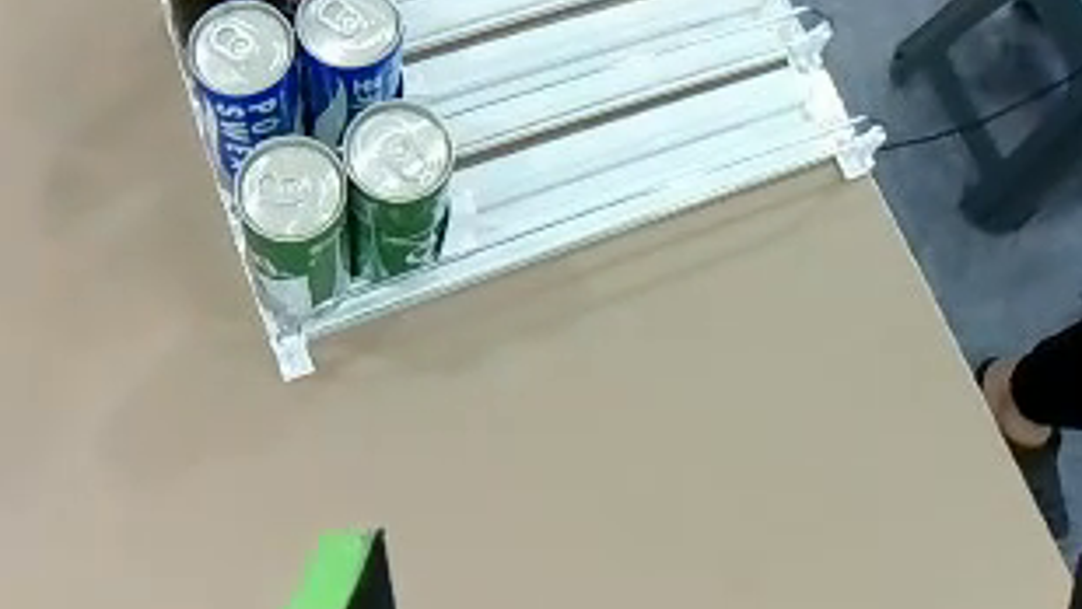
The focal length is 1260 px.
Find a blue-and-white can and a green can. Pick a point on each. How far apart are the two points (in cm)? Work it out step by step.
Blue-and-white can: pixel (239, 43), depth ~ 57.0 cm
Green can: pixel (397, 141), depth ~ 57.3 cm
Gap in the image plane ~ 9.2 cm
Depth gap = 57.3 - 57.0 = 0.3 cm
Distance = sqrt(gap in the image plane**2 + depth gap**2) = sqrt(9.2**2 + 0.3**2) = 9.2 cm
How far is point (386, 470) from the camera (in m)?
0.654
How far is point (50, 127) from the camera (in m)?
0.673
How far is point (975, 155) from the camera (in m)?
1.855
